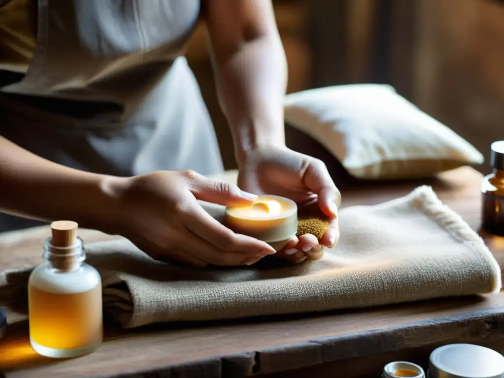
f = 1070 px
Measure the straight-line distance from the cork stopper at (64, 245) to the linen pillow at (377, 132). Reply in plain English.
=> They're about 561 mm apart.
Measure the straight-line distance from the round tin of balm at (265, 219) to the glass bottle with cork stopper at (64, 297). Reply in plain English.
=> They're about 205 mm apart.
Identify the one closer to the camera: the glass bottle with cork stopper at (64, 297) or the linen pillow. Reply in plain English.
=> The glass bottle with cork stopper is closer to the camera.
how long the glass bottle with cork stopper at (64, 297) is? Reply in plain English.
=> It's about 116 mm long.
